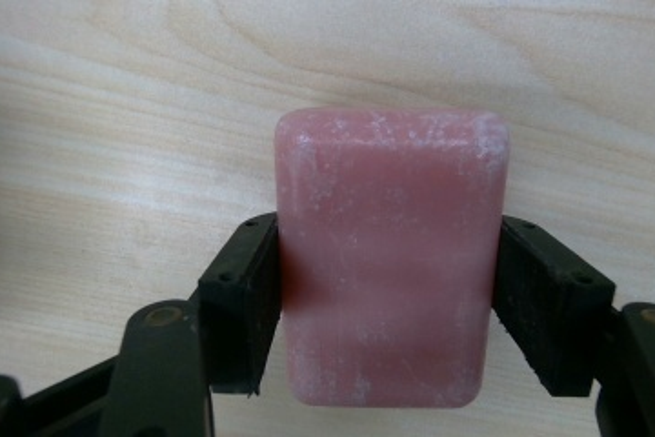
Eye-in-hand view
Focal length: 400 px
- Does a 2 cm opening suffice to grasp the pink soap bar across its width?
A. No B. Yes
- A. No
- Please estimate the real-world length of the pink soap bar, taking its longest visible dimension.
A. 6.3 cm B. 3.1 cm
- A. 6.3 cm
